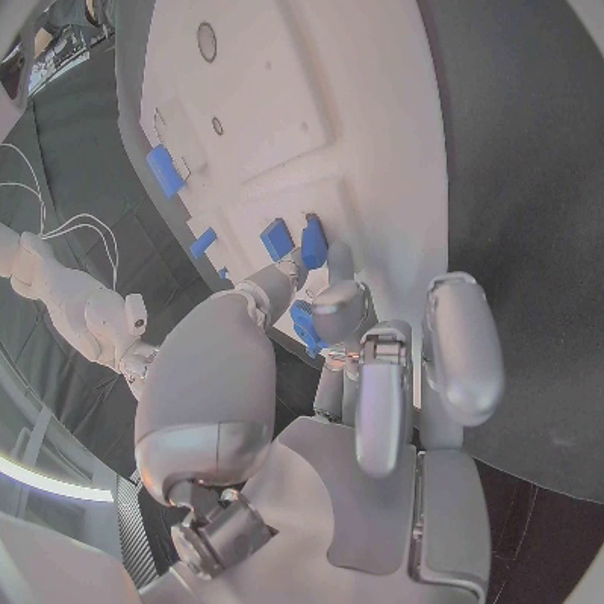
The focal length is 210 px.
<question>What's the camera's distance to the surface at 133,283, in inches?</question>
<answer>38.0 in from the camera.</answer>
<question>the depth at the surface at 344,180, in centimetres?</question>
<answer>Roughly 10.5 cm from the viewpoint.</answer>
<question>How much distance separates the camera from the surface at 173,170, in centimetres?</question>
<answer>23.0 cm from the camera.</answer>
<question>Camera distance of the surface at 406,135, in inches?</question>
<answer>The surface at 406,135 sits about 2.8 in away.</answer>
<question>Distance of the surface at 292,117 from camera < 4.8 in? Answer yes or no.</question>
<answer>yes</answer>
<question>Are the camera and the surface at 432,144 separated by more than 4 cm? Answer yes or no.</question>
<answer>yes</answer>
